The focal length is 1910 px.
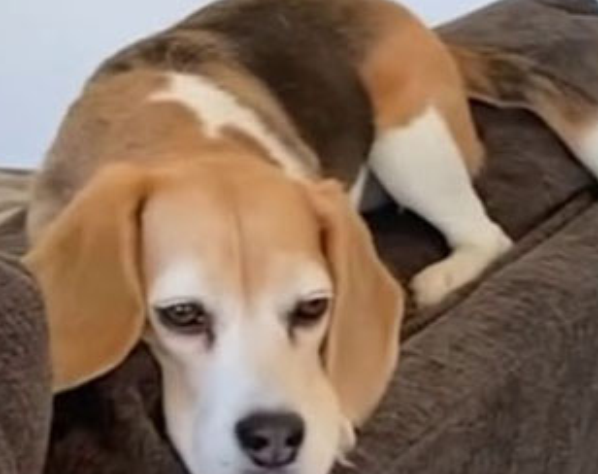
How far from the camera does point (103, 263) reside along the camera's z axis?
1.20 meters

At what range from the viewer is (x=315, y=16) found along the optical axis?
1.89 metres

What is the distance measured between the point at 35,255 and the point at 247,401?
0.60 feet

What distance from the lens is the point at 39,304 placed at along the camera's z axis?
915 mm

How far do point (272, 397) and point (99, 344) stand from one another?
109mm

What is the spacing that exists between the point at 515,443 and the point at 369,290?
0.14 metres

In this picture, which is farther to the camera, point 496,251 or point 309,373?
point 496,251

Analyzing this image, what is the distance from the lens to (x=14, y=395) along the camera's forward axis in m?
0.89

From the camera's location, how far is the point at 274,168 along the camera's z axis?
53.5 inches

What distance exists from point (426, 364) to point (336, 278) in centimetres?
9

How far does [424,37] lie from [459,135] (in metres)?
0.14

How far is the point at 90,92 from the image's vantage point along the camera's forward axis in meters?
1.69

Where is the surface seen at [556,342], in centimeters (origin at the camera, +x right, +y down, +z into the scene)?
(17, 7, 127)

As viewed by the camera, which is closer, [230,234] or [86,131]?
[230,234]

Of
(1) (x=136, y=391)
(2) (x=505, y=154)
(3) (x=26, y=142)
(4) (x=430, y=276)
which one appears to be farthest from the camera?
(3) (x=26, y=142)

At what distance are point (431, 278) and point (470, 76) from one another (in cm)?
44

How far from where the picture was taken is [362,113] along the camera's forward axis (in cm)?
183

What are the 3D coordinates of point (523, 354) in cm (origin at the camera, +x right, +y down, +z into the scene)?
(14, 8, 123)

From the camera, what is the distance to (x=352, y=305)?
124 cm

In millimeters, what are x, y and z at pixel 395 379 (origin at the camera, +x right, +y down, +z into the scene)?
(59, 88, 1172)

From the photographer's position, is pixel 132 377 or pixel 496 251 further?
pixel 496 251

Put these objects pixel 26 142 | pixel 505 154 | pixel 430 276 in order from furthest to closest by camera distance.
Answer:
pixel 26 142 > pixel 505 154 > pixel 430 276

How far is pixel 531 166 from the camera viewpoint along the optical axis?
173 cm
